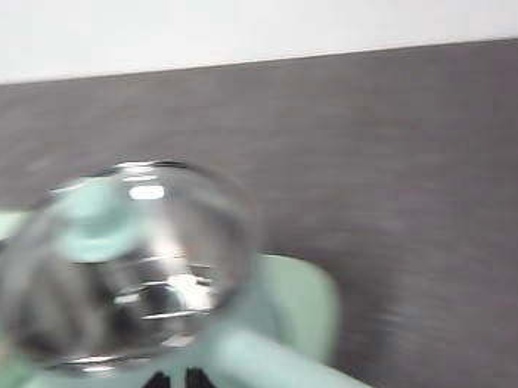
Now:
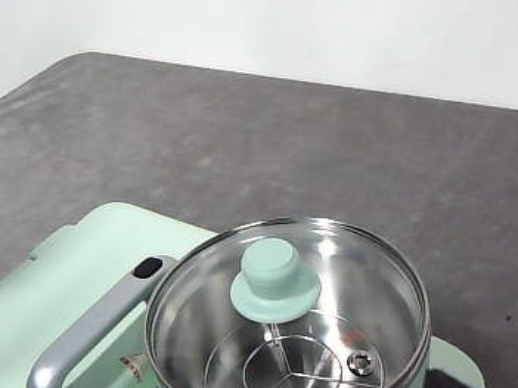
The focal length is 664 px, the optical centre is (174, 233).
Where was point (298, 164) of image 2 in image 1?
[130, 146]
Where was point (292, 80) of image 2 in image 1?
[109, 74]
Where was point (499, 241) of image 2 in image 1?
[320, 168]
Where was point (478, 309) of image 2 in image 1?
[315, 229]
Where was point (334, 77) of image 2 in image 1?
[146, 63]
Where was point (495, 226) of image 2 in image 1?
[314, 157]
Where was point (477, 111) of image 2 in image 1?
[278, 65]
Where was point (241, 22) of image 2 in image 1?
[46, 28]
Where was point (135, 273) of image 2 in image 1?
out of view
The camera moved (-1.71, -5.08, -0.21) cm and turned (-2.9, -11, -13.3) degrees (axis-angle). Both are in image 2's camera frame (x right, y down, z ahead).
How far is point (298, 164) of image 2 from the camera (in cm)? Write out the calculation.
Match in image 1: (130, 146)
Lens distortion: small
Without the rotation = (130, 146) rotated by (2.9, 11, 13.3) degrees = (283, 118)
Shift in y = 118 - 164 = -46 px
Pixels from centre = 118 - 233 = -115 px
Depth = (focal length * move down - pixels from centre * move ahead) / shift = (664 * (-5.08) - (-115) * (-0.21)) / (-46) = (-3373.12 - 24.15) / (-46) = -3397.27 / (-46) = 73.9 cm
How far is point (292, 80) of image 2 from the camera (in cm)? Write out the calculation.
Match in image 1: (109, 74)
Lens distortion: small
Without the rotation = (109, 74) rotated by (2.9, 11, 13.3) degrees = (279, 41)
Shift in y = 41 - 80 = -39 px
Pixels from centre = 41 - 233 = -192 px
Depth = (focal length * move down - pixels from centre * move ahead) / shift = (664 * (-5.08) - (-192) * (-0.21)) / (-39) = (-3373.12 - 40.32) / (-39) = -3413.44 / (-39) = 87.5 cm
